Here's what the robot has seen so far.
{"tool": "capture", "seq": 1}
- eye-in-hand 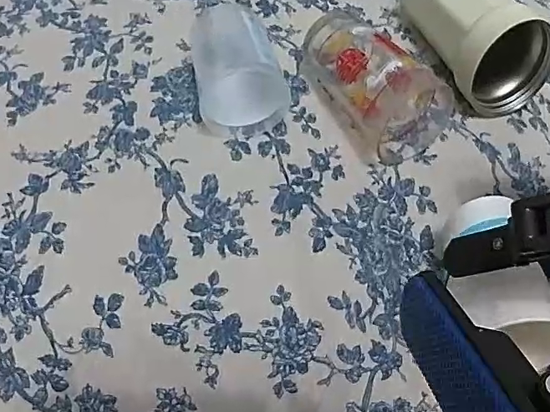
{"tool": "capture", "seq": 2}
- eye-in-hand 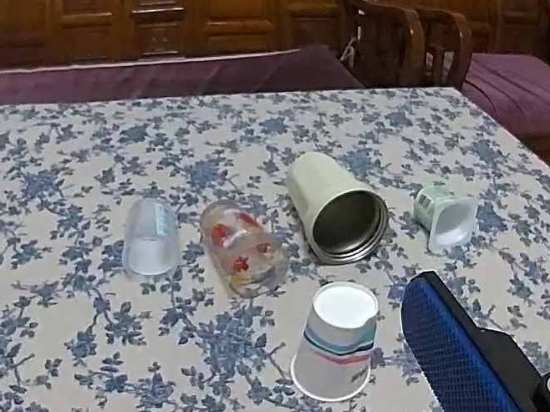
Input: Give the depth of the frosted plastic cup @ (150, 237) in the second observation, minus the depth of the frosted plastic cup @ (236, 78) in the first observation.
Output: 17.4 cm
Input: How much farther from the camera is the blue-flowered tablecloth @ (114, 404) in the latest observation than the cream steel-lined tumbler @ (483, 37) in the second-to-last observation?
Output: 6.5 cm
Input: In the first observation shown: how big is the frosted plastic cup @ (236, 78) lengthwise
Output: about 9.1 cm
